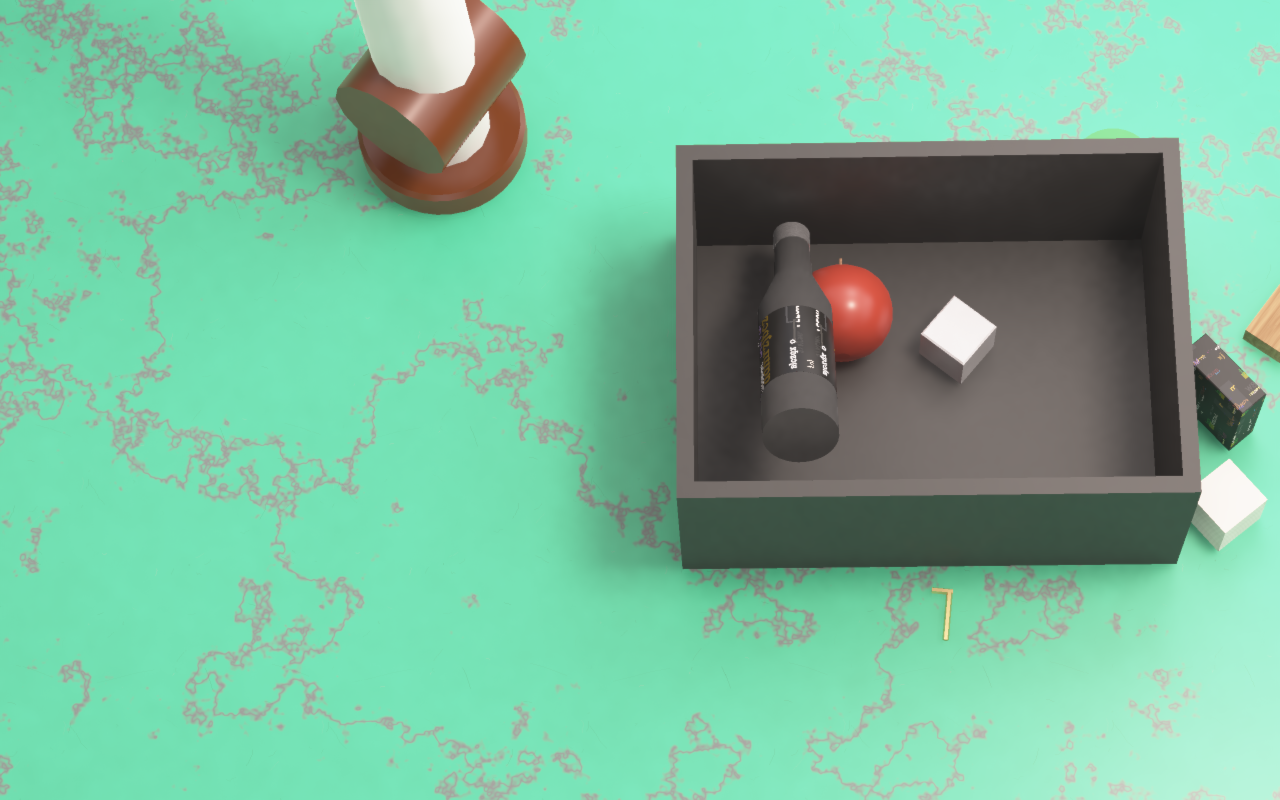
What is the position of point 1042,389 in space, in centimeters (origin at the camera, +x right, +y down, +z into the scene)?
(33.3, -0.9, 271.8)

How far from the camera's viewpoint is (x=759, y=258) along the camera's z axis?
2772 mm

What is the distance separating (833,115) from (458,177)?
327 millimetres

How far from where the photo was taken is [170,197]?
9.243 ft

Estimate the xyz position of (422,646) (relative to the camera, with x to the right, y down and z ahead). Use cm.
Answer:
(-17.6, 19.9, 266.0)

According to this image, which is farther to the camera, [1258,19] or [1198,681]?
[1258,19]

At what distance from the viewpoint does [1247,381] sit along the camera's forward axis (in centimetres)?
262.7

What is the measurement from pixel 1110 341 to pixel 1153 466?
11.5 centimetres

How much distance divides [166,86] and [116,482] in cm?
36.7

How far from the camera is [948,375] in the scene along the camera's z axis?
8.944ft

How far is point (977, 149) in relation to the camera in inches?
103.02

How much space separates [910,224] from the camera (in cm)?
273.7

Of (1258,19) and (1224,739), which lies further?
(1258,19)

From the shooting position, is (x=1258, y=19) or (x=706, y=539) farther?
(x=1258, y=19)

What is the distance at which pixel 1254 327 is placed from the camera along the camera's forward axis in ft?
8.90

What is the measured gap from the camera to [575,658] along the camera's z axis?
2.65m

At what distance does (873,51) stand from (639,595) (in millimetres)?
532
